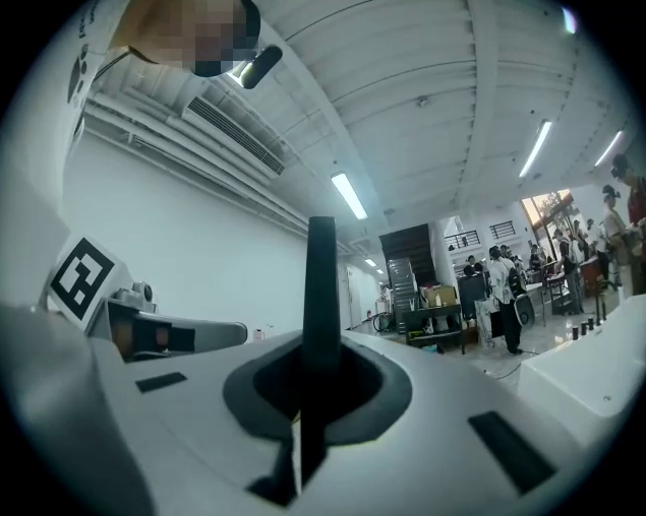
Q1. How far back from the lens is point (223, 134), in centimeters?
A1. 107.6cm.

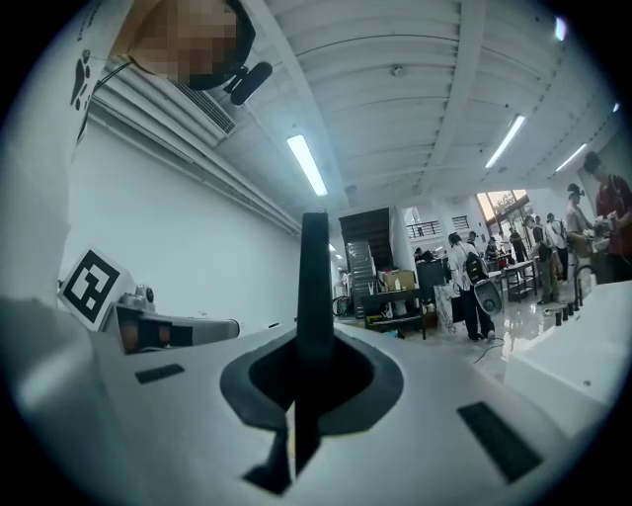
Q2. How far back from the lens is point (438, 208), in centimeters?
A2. 255.5cm.

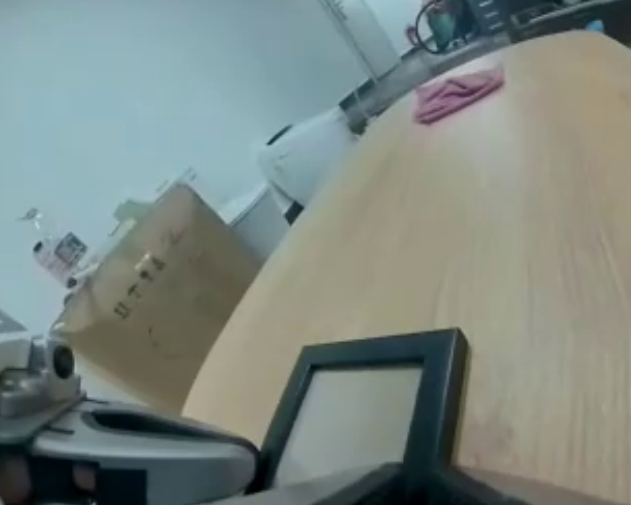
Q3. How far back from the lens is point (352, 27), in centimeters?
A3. 344.1cm.

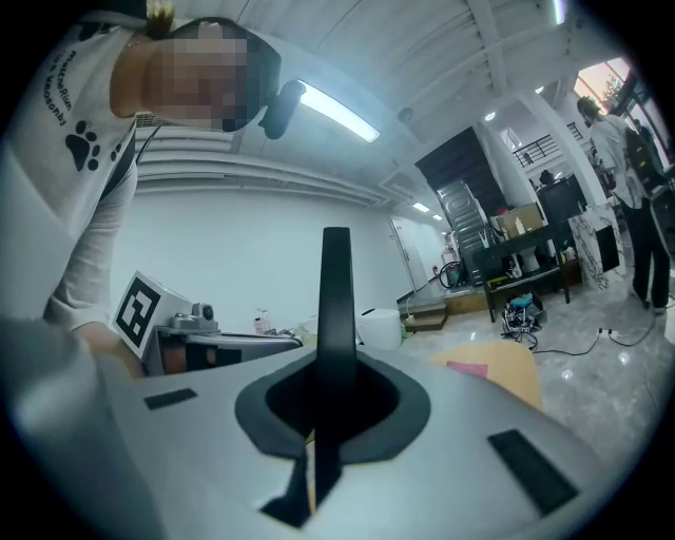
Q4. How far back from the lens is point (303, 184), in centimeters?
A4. 223.8cm.

